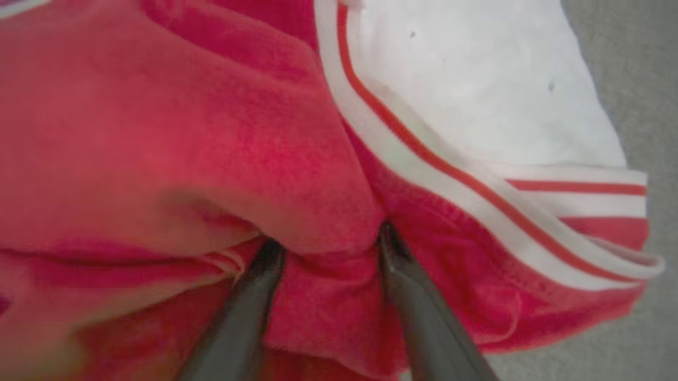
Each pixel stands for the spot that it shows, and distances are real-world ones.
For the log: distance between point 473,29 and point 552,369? ~139 mm
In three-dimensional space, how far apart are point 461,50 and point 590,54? ~59 mm
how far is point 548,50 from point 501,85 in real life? ~28 mm
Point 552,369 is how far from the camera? ~96 mm
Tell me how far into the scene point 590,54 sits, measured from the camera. ~107 mm
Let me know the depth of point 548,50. ~106 mm
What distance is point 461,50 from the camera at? ~105 mm
